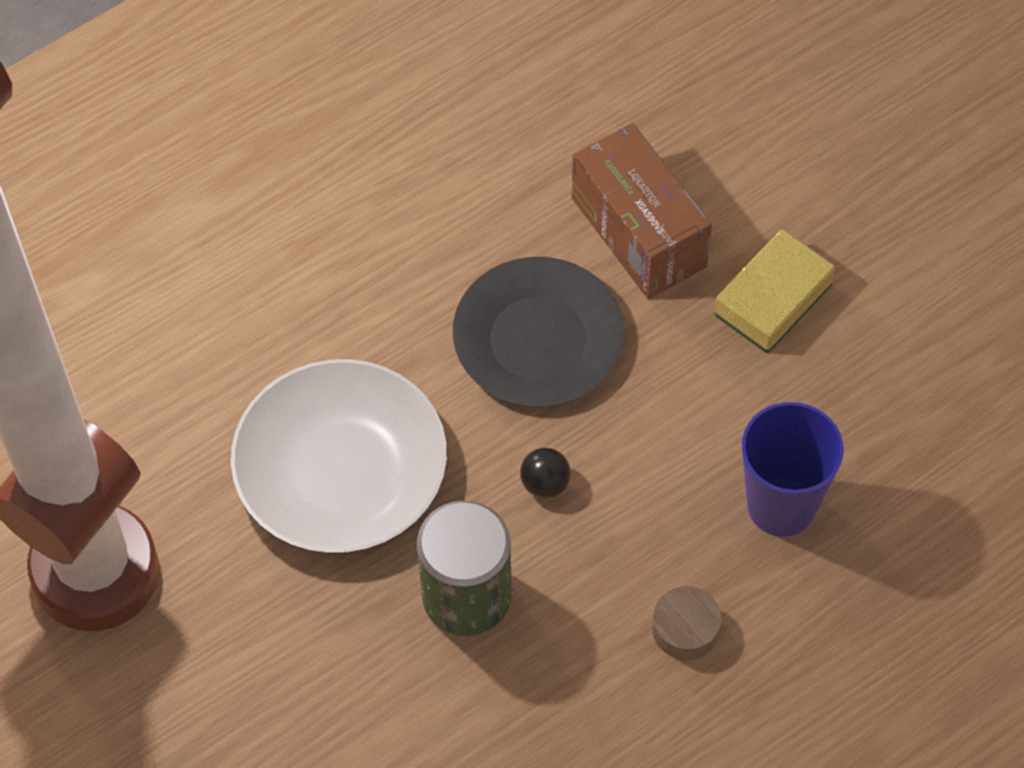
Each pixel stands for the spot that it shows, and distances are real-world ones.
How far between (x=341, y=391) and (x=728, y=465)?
0.335 m

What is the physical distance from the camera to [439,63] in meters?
2.424

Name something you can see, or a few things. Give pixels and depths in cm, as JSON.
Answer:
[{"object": "can", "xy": [465, 567], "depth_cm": 206.5}, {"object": "cylinder", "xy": [686, 623], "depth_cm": 213.4}]

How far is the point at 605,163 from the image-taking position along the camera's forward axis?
228.4 cm

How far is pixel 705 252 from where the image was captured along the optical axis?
2.292 m

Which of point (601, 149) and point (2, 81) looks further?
point (601, 149)

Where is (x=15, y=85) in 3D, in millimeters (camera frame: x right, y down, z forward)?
(-456, -274, 2416)

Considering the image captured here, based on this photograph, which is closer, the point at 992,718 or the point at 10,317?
the point at 10,317

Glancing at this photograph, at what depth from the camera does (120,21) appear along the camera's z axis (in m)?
2.449

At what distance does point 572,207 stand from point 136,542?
0.500 m

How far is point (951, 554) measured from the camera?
218.7cm

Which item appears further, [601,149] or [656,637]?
[601,149]

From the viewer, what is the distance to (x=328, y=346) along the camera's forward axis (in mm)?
2285

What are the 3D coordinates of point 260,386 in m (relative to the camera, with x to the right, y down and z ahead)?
(-0.217, 0.002, 2.267)

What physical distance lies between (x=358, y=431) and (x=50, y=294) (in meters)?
0.308

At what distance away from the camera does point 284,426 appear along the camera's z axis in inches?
88.05

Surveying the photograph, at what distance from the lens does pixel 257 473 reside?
221.0 centimetres

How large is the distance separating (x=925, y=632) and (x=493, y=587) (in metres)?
0.362
